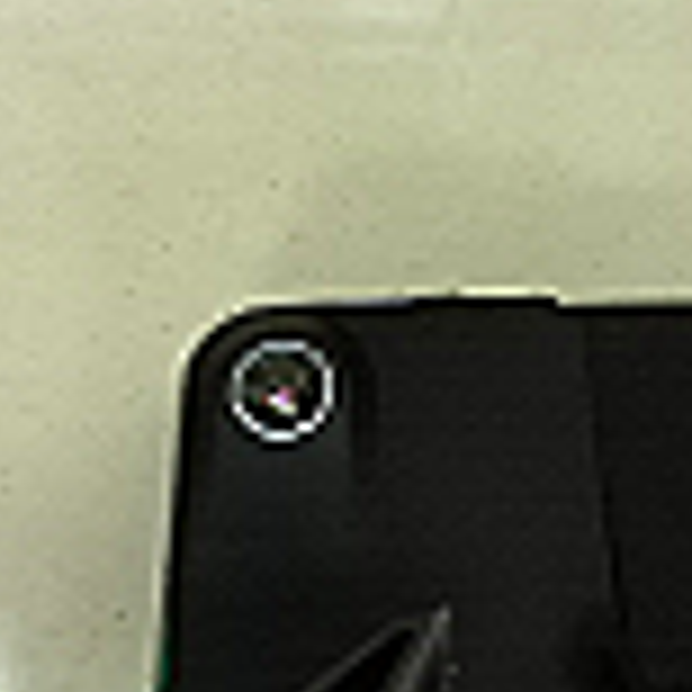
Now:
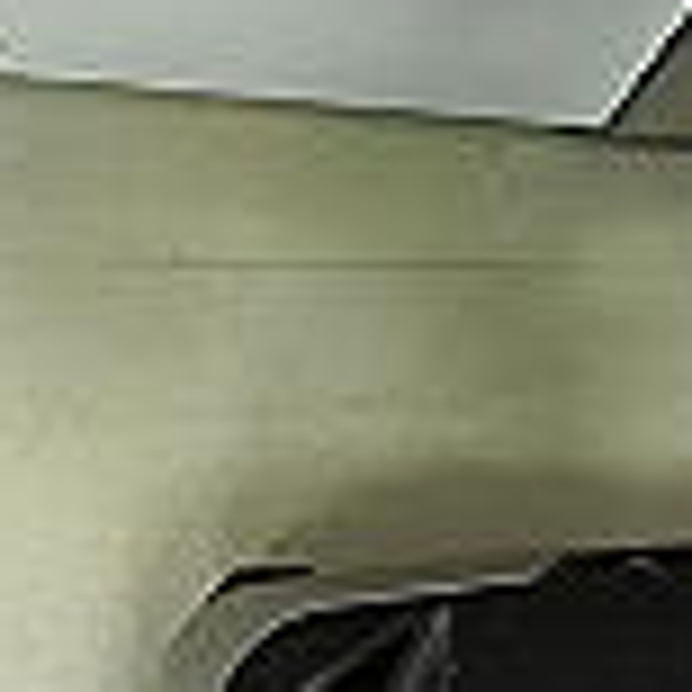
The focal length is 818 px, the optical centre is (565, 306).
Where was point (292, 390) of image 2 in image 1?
[300, 217]
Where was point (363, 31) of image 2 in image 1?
out of view
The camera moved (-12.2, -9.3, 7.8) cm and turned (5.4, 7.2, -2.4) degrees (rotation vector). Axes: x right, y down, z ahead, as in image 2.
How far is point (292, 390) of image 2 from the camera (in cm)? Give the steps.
Match in image 1: (300, 217)
Lens distortion: small
Corrected for the turn = (300, 217) rotated by (-5.4, -7.2, 2.4) degrees = (186, 278)
Disparity in y = 278 - 390 = -112 px
Pixels from centre = 278 - 306 = -28 px
Depth = (focal length * move down - pixels from centre * move ahead) / disparity = (818 * (-9.3) - (-28) * 7.8) / (-112) = (-7607.4 - (-218.4)) / (-112) = -7389 / (-112) = 66.0 cm
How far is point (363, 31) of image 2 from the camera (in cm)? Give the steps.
Match in image 1: out of view, so can't triangulate
Depth by eye ≈ 58.7 cm
